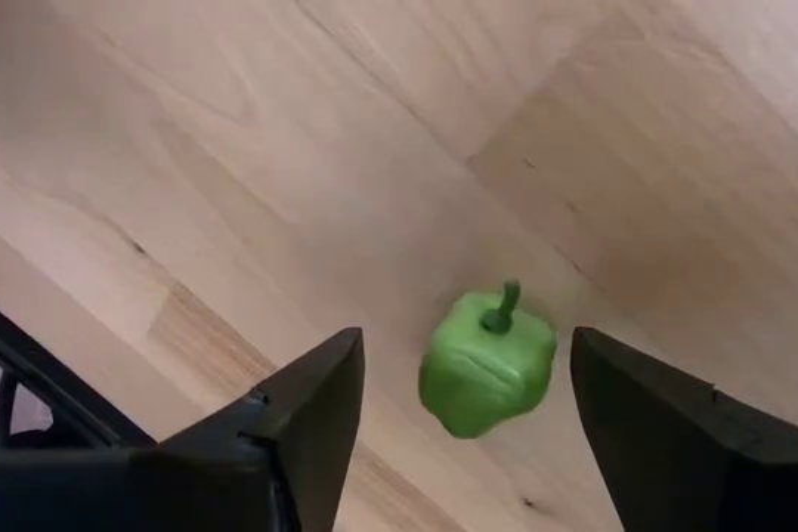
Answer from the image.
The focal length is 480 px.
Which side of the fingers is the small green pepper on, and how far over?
0.2 centimetres to the right
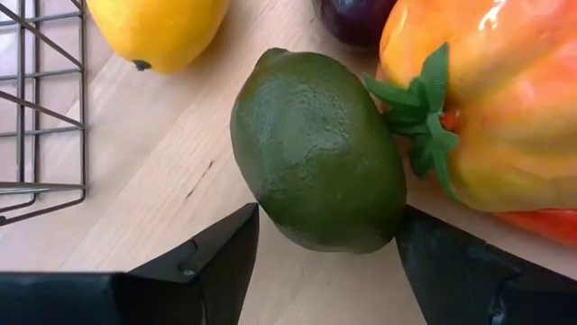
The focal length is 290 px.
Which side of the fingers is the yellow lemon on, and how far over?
5.5 centimetres to the left
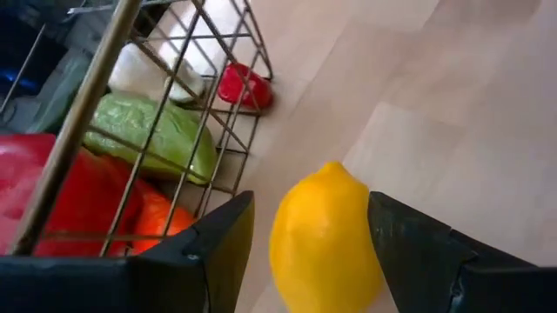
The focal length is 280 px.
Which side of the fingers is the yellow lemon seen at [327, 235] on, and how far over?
0.7 centimetres to the right
